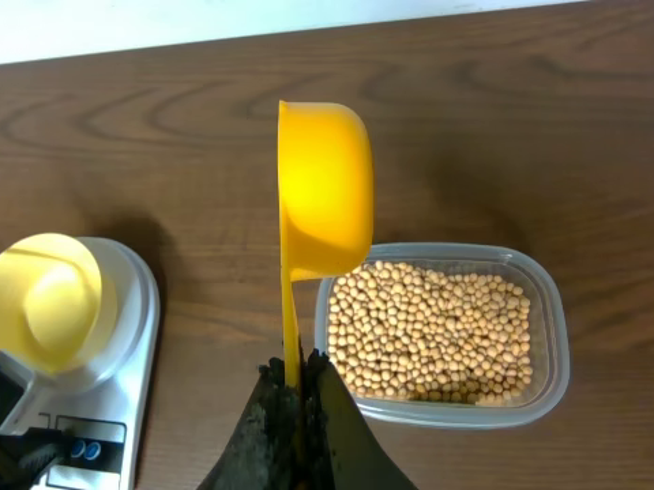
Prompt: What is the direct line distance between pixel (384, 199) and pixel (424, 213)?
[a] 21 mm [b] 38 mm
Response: [b]

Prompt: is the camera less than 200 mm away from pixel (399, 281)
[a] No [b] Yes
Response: [a]

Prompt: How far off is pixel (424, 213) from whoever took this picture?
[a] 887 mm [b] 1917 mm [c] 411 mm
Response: [c]

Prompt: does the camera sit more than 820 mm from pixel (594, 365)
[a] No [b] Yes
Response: [a]

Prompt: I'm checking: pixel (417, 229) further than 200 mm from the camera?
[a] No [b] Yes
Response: [b]

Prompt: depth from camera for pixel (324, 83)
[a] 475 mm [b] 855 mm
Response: [a]

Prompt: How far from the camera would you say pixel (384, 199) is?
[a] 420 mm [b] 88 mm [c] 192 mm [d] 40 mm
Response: [a]

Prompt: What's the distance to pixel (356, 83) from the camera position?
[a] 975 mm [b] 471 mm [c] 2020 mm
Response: [b]

